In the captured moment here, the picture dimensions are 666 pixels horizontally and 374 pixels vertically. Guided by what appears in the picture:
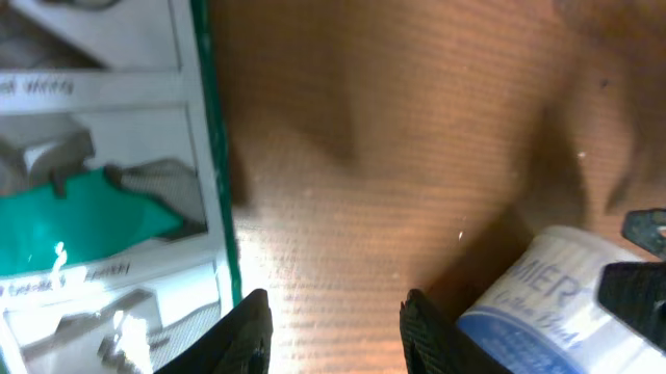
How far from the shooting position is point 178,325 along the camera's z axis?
0.10 m

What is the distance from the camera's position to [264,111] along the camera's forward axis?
0.368 ft

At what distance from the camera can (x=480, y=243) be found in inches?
6.48

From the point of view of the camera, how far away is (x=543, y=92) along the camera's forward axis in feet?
0.50

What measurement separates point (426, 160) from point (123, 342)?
12.1 cm

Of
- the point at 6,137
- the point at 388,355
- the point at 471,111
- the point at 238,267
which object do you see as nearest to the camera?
the point at 6,137

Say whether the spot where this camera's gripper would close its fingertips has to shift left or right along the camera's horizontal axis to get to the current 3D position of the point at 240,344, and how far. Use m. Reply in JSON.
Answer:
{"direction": "left", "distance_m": 0.018}

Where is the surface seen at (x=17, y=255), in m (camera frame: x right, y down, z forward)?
(-0.078, 0.017, 0.082)

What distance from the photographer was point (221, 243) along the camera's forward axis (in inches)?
4.17

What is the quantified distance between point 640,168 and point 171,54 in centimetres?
24.5

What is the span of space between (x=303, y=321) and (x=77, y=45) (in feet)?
0.39

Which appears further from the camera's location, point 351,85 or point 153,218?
point 351,85

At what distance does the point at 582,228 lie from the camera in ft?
0.62

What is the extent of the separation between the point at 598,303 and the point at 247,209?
0.12m

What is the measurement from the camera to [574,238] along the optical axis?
152 mm

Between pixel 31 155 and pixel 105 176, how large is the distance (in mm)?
15

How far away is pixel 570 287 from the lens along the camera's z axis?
0.447 ft

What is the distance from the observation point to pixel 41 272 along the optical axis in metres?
0.08

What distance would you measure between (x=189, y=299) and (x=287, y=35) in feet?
0.29

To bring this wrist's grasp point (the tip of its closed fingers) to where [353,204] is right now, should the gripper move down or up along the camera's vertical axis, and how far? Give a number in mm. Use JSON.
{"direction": "up", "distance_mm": 27}

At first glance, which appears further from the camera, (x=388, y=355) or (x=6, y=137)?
(x=388, y=355)

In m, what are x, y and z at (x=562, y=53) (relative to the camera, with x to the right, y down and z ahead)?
(0.101, -0.060, 0.150)

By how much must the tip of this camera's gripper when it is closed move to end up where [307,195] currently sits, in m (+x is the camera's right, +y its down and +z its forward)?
(-0.009, -0.031, 0.031)

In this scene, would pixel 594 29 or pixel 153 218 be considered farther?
pixel 594 29

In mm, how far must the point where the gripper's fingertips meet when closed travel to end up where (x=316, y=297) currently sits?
47

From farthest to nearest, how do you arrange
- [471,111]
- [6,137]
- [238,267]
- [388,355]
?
[388,355] > [471,111] > [238,267] > [6,137]

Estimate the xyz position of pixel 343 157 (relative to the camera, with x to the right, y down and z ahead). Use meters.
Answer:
(0.003, -0.011, 0.127)
